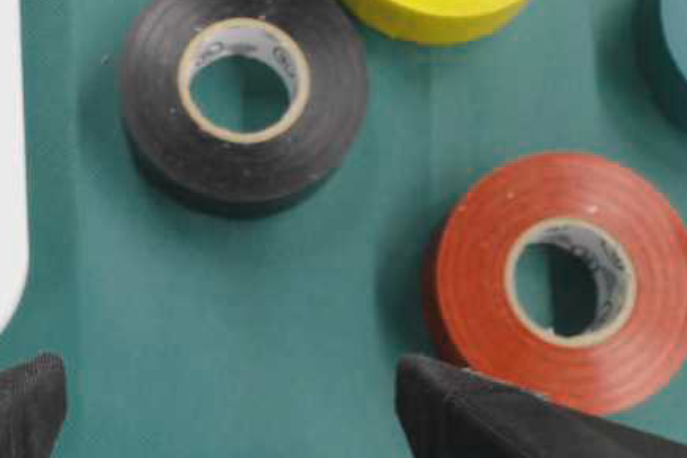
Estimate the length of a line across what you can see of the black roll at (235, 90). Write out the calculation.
Actual size ≈ 6.8 cm
Opposite edges: (122, 90), (367, 90)
Size in the image = 367 − 122 = 245 px
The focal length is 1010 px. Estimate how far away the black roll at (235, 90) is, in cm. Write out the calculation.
Depth = focal length × actual size / size in the image = 1010 × 6.8 / 245 = 28.0 cm
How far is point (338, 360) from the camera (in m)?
0.286
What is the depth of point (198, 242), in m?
0.290
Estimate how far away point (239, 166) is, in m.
0.276
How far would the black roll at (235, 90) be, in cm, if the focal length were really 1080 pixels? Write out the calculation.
Depth = focal length × actual size / size in the image = 1080 × 6.8 / 245 = 30.0 cm
